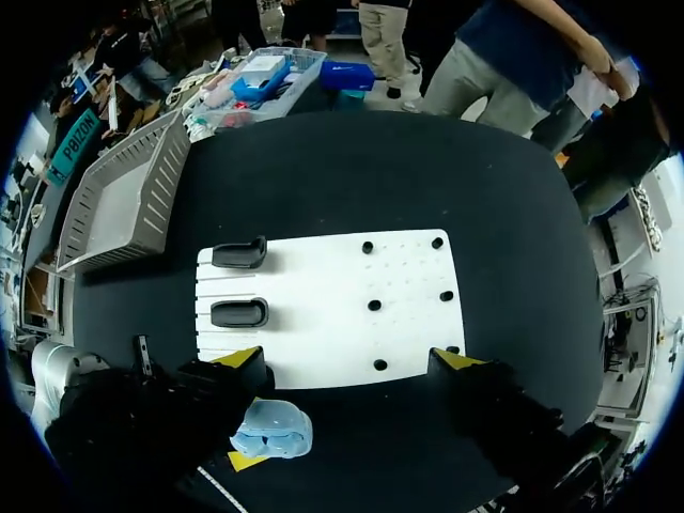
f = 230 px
Would you say the case at pixel 273,431 or the point at 401,151 is farther from the camera? Answer: point at 401,151
Guess how far the point at 379,450 is from the lens. In centimeters, please. Answer: 19.2
camera to the point at 154,308 distance pls
In centimeters, please. Answer: 21.8
Tell me how far into the scene the white board at pixel 322,322 sits, measured from the camera. In centimeters, please. Answer: 21.9
So how far away from us is the point at 173,348 in this picture (centimeters)? Answer: 20.7
Tell me the distance from the viewpoint to the point at 480,196. In centimeters, please. Answer: 27.7
